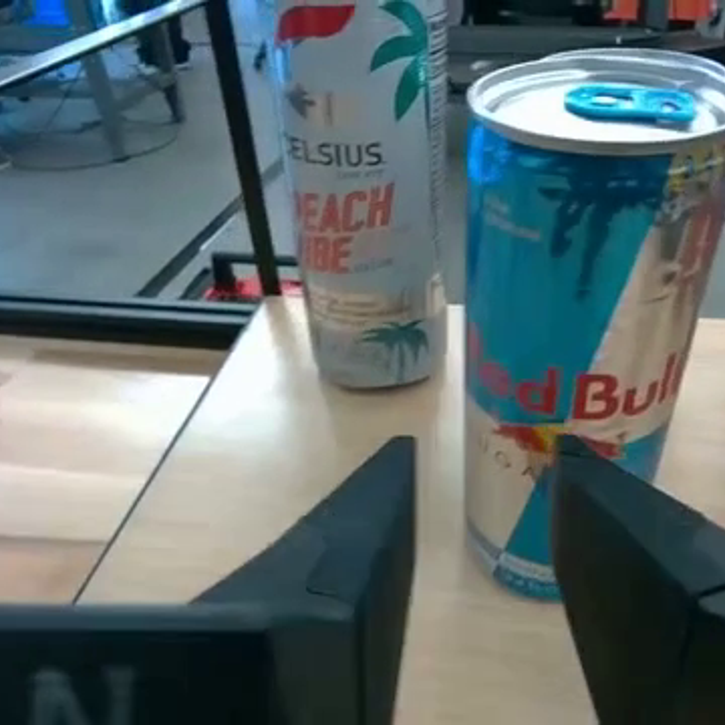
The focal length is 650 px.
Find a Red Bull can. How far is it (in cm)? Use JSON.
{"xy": [595, 325], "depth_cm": 12.8}
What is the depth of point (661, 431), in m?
0.16
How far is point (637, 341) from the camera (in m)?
0.13
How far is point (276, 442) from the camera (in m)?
0.24
